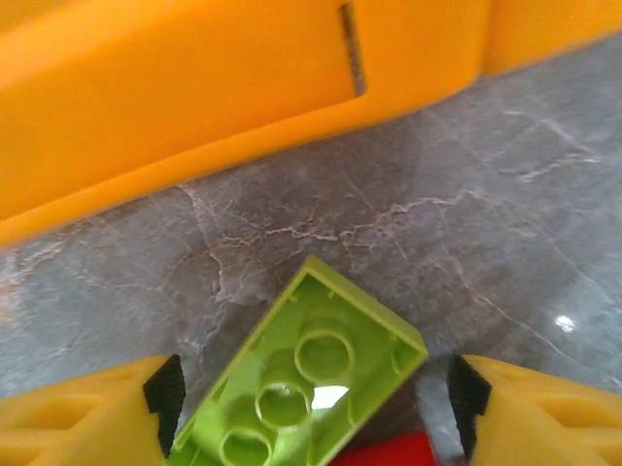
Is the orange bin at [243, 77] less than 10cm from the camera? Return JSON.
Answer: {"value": true}
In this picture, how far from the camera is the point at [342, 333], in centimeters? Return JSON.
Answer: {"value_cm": 8.3}
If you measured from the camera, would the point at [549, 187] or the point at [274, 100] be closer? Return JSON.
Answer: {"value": "point at [274, 100]"}
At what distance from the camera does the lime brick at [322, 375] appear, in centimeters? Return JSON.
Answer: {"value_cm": 8.6}
